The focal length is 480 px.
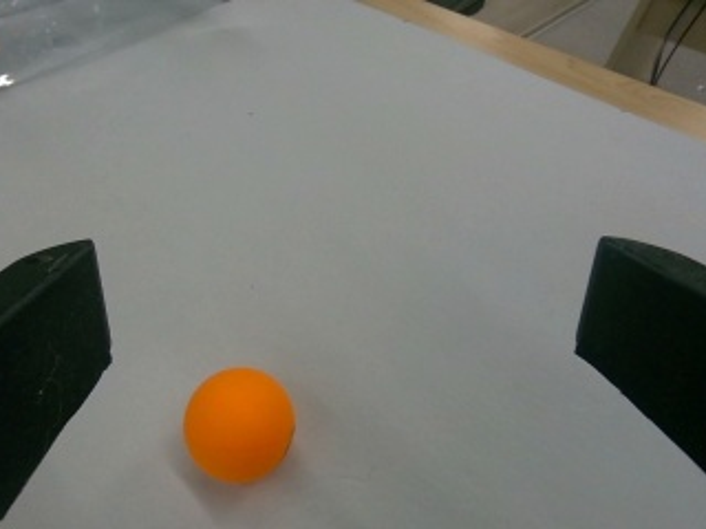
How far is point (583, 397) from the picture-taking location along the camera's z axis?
21.6 cm

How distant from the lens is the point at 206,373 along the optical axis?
0.663 ft

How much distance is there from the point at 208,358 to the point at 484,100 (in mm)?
283

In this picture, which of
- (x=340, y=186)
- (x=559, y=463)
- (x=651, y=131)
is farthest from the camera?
(x=651, y=131)

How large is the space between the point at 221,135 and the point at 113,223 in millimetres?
97

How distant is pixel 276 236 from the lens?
0.848 feet

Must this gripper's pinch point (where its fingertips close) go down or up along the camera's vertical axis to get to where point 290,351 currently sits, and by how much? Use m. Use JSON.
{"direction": "down", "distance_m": 0.033}

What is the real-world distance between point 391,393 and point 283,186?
5.57 inches

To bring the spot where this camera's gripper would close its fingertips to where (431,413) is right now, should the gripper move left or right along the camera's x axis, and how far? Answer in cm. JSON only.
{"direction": "right", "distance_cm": 3.4}

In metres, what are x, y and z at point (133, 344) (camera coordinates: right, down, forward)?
(-0.099, 0.036, 0.207)

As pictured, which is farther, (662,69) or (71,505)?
(662,69)

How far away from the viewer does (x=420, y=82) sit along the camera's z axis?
37.9cm

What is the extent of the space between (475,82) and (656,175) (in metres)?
0.144

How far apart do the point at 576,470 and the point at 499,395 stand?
0.038 m

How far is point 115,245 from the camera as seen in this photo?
242mm

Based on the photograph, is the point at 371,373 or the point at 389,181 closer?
the point at 371,373

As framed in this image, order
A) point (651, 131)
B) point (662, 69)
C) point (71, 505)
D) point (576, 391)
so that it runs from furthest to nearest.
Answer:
point (662, 69) > point (651, 131) > point (576, 391) > point (71, 505)

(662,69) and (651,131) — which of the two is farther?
(662,69)

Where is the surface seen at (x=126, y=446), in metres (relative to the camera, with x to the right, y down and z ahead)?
(-0.088, 0.071, 0.178)

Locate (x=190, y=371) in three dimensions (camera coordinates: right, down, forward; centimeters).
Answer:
(-7.0, 4.6, 20.2)

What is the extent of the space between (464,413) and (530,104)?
0.261m

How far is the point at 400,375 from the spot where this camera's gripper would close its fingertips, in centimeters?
11.1

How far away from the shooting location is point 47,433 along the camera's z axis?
6.5 centimetres

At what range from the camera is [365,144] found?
1.050 feet

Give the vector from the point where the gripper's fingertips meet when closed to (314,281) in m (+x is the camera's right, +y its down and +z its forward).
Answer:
(-0.018, 0.002, 0.128)

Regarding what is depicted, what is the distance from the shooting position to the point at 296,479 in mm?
179

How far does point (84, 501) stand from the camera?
164 millimetres
